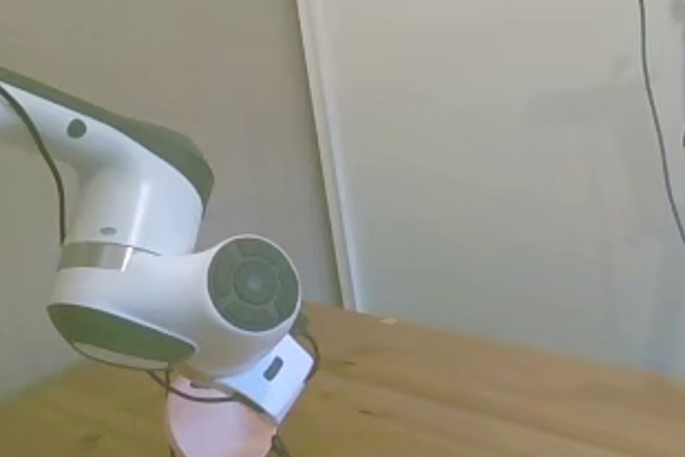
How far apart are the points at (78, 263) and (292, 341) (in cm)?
21.2
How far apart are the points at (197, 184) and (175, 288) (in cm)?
10.0
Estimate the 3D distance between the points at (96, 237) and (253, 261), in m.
0.115
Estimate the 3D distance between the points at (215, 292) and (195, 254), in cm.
3.4
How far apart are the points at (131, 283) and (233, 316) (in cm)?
7.7
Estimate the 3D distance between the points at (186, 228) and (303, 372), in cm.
18.2
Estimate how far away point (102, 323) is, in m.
0.602
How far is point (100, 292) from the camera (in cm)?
60.3
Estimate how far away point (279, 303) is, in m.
0.614
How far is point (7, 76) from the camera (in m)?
0.565
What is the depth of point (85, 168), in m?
0.653
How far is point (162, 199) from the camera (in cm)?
64.2
